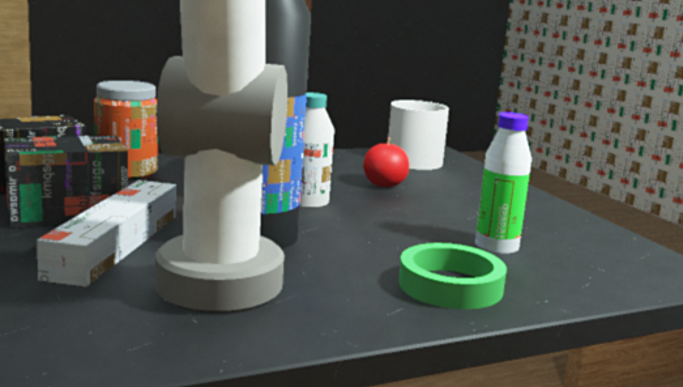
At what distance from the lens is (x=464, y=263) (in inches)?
28.22

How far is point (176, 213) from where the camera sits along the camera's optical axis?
83.4 centimetres

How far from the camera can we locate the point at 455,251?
0.717m

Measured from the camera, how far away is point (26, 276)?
2.135ft

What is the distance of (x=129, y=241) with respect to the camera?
0.711m

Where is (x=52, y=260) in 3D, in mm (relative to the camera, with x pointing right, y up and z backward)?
(-242, -56, -635)

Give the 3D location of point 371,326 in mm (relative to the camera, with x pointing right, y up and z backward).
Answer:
(25, -107, -599)

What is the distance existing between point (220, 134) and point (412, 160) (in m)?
0.564

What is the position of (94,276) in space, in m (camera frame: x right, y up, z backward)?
(-0.212, -0.071, -0.649)

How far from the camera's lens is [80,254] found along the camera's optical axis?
2.064 feet

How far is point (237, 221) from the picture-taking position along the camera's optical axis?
60.7 centimetres

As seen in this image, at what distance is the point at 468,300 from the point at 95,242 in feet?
1.064

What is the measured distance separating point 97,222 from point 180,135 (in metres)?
0.157

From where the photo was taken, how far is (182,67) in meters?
0.581

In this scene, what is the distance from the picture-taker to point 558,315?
63.9 cm
